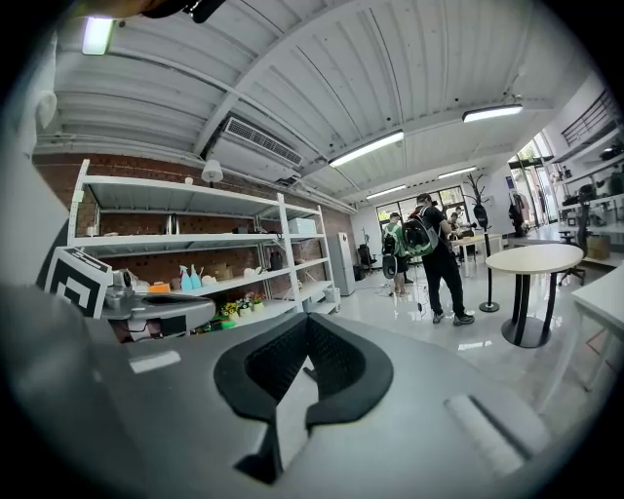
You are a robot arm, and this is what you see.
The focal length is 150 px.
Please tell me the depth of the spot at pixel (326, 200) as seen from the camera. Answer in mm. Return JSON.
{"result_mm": 3706}
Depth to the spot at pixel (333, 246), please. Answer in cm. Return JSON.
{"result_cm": 324.0}
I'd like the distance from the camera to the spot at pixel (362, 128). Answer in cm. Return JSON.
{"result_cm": 178.2}
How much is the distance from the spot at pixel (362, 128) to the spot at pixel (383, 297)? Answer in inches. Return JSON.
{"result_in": 115.9}
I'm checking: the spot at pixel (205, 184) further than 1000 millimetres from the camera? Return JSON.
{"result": true}
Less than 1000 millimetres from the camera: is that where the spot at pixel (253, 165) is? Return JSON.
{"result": false}
